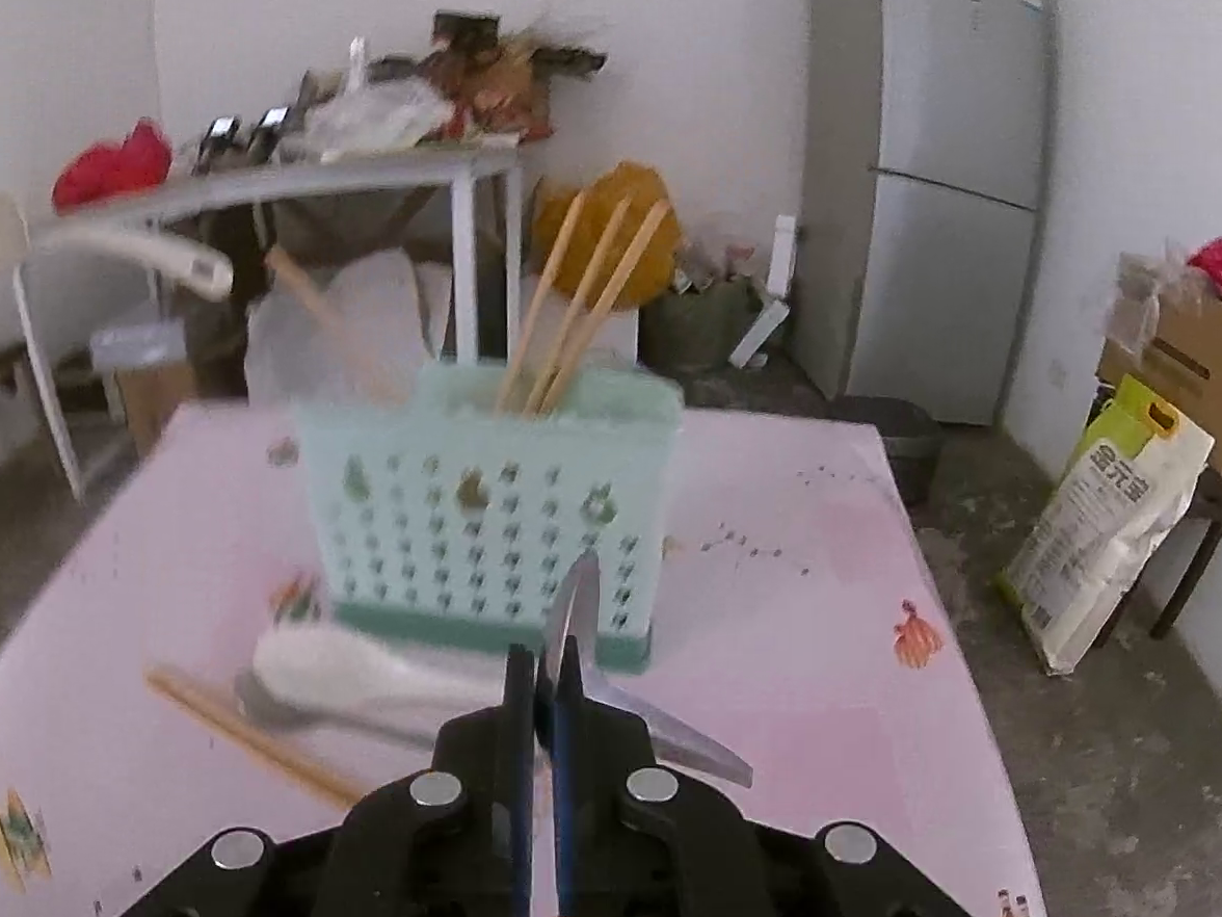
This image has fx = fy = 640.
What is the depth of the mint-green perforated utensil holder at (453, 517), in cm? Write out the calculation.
Physical size ≈ 17.8 cm
Opposite edges: (306, 476), (662, 525)
Size in the image = √((662 − 306)² + (525 − 476)²) = 359 px
Depth = focal length × physical size ÷ size in the image = 640 × 17.8 ÷ 359 = 31.7 cm
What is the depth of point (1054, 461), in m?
1.46
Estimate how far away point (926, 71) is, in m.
1.16
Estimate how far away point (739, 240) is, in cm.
201.0
